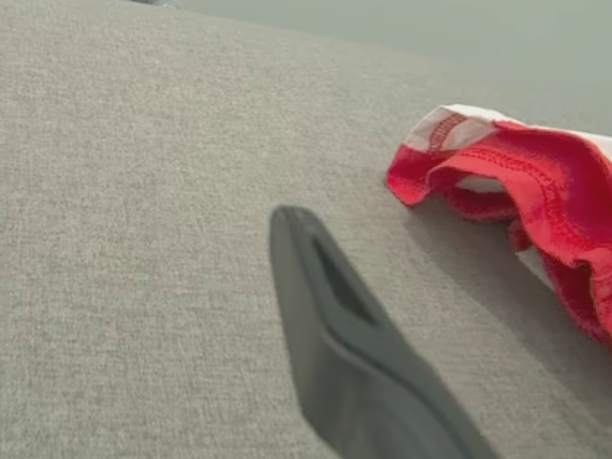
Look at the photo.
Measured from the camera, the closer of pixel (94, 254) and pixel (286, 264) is pixel (286, 264).
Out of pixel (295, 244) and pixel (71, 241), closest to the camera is pixel (295, 244).
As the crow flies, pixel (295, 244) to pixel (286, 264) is 0.3 cm.
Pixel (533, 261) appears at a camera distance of 32.0 cm.
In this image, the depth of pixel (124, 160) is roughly 27.0 cm.
